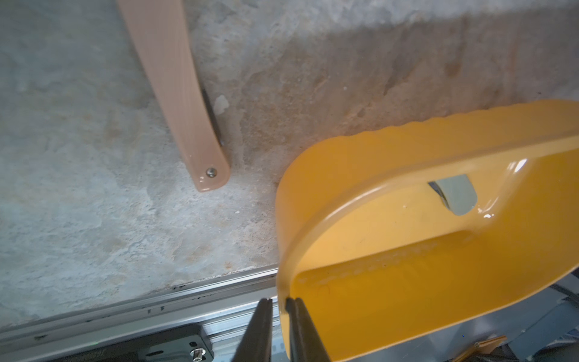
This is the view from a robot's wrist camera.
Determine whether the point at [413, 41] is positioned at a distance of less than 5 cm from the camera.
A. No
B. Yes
A. No
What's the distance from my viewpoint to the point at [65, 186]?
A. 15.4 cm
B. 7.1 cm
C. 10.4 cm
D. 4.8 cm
C. 10.4 cm
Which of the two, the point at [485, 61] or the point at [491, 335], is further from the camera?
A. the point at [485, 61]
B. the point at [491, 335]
B. the point at [491, 335]
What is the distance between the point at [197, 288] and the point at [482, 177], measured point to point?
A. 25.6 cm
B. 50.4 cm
A. 25.6 cm
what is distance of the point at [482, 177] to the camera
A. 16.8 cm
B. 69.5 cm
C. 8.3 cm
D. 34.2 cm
A. 16.8 cm
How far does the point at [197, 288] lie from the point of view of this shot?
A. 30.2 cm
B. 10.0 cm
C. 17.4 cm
C. 17.4 cm
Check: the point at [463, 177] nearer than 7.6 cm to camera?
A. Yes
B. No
B. No
